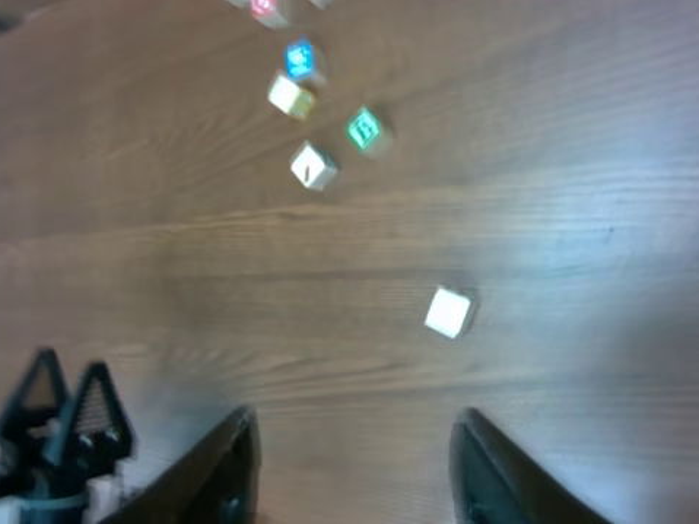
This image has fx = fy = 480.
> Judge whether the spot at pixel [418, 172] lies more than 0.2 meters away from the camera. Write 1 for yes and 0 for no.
1
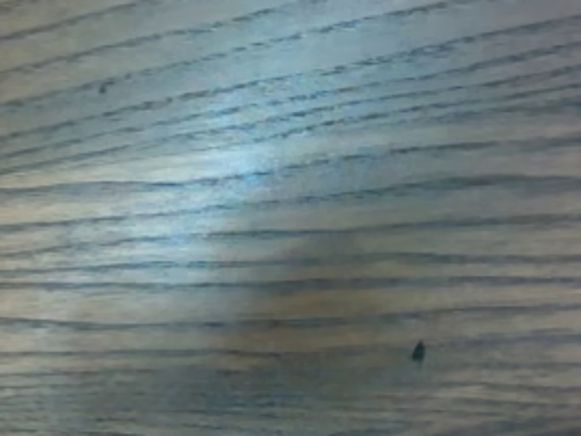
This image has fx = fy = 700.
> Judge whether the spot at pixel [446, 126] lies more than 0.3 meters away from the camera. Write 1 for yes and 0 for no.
0
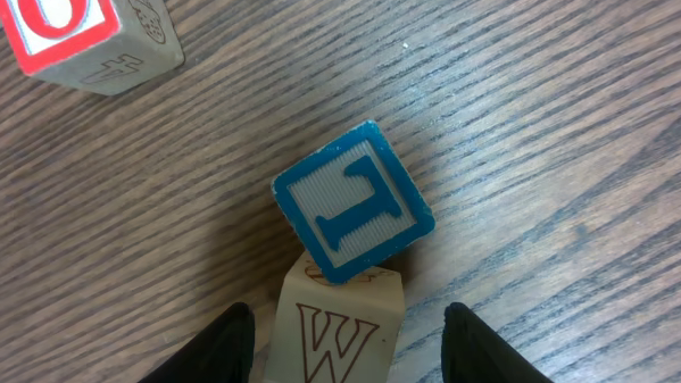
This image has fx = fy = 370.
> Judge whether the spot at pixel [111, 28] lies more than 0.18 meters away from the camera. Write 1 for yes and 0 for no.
0
